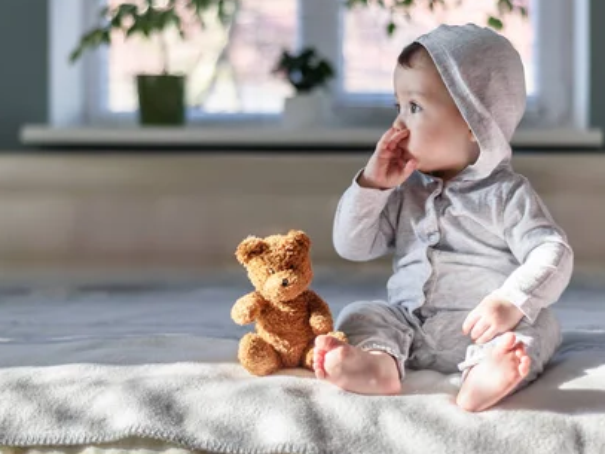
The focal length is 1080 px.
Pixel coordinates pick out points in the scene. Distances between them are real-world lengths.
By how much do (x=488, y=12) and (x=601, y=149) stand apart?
1.66ft

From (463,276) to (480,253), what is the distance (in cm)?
5

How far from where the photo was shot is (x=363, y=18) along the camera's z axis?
9.97 ft

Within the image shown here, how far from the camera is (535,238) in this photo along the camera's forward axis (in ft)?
5.07

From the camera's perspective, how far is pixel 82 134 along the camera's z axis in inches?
111

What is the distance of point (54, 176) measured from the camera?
2.68 metres

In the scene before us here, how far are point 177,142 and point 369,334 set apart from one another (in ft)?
4.73

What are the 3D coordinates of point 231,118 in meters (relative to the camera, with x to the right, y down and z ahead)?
(-0.20, -0.31, 3.08)

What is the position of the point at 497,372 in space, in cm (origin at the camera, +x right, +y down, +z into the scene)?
(24, 18, 132)

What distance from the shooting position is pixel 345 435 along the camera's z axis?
1276 millimetres

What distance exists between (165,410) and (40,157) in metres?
1.51

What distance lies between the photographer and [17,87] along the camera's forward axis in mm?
2895

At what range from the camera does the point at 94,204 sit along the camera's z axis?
2668mm

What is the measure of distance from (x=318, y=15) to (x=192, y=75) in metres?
0.40

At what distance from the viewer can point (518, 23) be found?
304 centimetres

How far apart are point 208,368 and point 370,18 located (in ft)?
5.70

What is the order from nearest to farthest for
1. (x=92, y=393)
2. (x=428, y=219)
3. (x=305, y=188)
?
(x=92, y=393) < (x=428, y=219) < (x=305, y=188)

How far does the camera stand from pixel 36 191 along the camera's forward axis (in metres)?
2.69

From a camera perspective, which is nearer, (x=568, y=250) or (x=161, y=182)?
(x=568, y=250)

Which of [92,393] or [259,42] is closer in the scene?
[92,393]

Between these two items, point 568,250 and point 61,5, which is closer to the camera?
point 568,250

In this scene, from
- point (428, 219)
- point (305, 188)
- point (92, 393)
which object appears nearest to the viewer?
point (92, 393)

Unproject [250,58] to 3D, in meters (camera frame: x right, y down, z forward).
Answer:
(-0.15, -0.48, 3.05)
